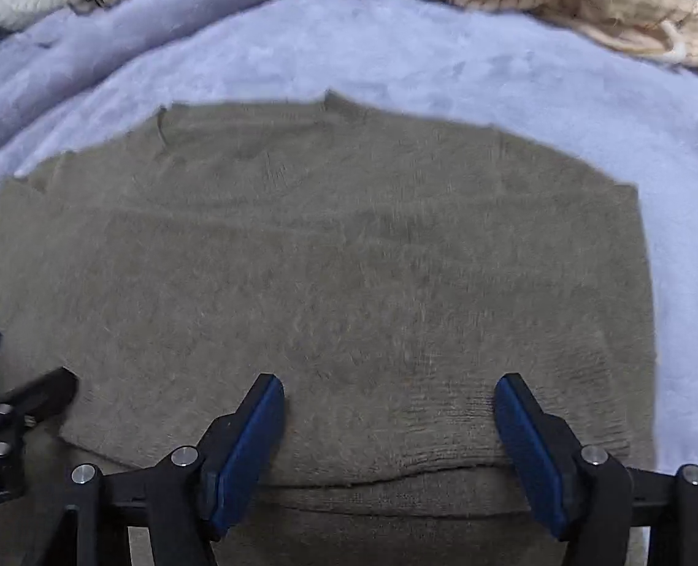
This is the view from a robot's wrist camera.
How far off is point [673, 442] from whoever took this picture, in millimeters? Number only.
104
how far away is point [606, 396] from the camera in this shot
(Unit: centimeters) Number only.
11.5
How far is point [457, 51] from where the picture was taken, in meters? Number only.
0.248
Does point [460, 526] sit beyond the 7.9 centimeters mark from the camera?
Yep.
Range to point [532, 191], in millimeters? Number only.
171
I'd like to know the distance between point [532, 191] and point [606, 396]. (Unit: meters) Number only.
0.107
